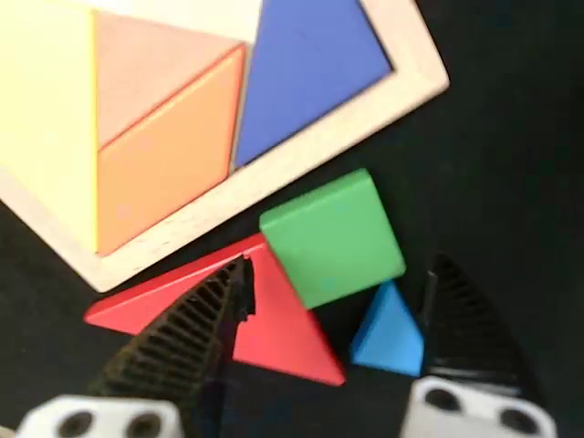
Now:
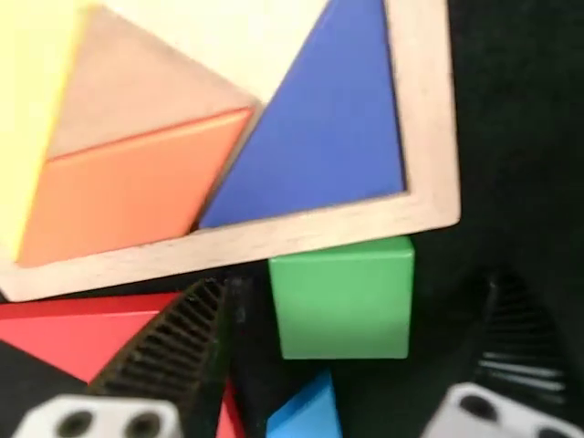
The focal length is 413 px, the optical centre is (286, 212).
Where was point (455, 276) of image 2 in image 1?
[467, 140]
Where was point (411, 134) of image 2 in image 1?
[379, 18]
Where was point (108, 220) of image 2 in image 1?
[160, 187]
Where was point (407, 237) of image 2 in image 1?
[410, 116]
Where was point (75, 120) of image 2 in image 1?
[110, 110]
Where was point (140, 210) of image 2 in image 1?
[183, 169]
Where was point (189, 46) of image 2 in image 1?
[179, 14]
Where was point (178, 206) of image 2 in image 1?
[212, 153]
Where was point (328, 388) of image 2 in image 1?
[392, 284]
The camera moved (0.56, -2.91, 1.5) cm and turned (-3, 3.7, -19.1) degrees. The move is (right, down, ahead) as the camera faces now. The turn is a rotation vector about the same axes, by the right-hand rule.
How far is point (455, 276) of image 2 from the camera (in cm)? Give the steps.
Same point in image 1: (467, 140)
Lens distortion: small
With the camera's turn undone = (467, 140) rotated by (3, -3.7, 19.1) degrees = (454, 178)
Parallax in y = 178 − 276 = -98 px
Pixels from centre = 178 − 212 = -34 px
Depth = (focal length × move down − pixels from centre × move ahead) / parallax = (413 × (-2.91) − (-34) × 1.5) / (-98) = (-1201.83 − (-51)) / (-98) = -1150.83 / (-98) = 11.7 cm
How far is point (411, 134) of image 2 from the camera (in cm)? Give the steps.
Same point in image 1: (379, 18)
Lens distortion: small
With the camera's turn undone = (379, 18) rotated by (3, -3.7, 19.1) degrees = (416, 32)
Parallax in y = 32 − 134 = -102 px
Pixels from centre = 32 − 212 = -180 px
Depth = (focal length × move down − pixels from centre × move ahead) / parallax = (413 × (-2.91) − (-180) × 1.5) / (-102) = (-1201.83 − (-270)) / (-102) = -931.83 / (-102) = 9.1 cm
